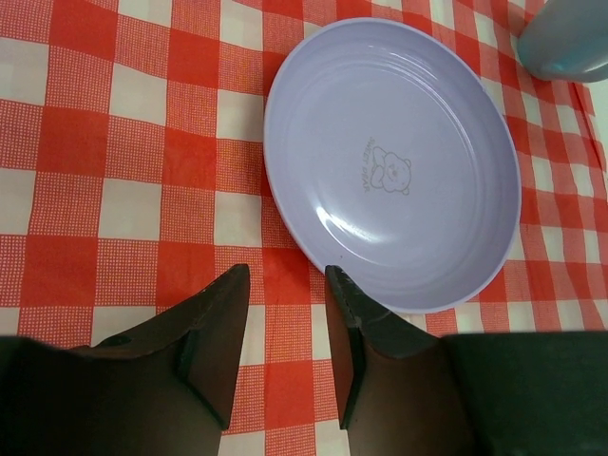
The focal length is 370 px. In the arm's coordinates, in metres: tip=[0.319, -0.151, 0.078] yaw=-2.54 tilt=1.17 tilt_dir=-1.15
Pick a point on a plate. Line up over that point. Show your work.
Plate: pixel (391, 159)
Spot straight below the gripper: (251, 288)
Gap right in the image: about 0.098 m
Gap up in the image: about 0.093 m
Image right, in the arm's axes = (cos(yaw), sin(yaw)) = (cos(-2.54), sin(-2.54)) = (-0.824, -0.566)
Image up, in the arm's axes = (-sin(yaw), cos(yaw)) = (0.566, -0.824)
Move = gap right * image right + gap up * image up = 0.098 * (-0.824, -0.566) + 0.093 * (0.566, -0.824) = (-0.028, -0.132) m
Goal = tip + move = (0.319, -0.151) + (-0.028, -0.132) = (0.291, -0.283) m
Distance to move = sqrt((-0.028)^2 + (-0.132)^2) = 0.135 m
Already lined up (within 0.02 m)? 0.135 >= 0.02, so no
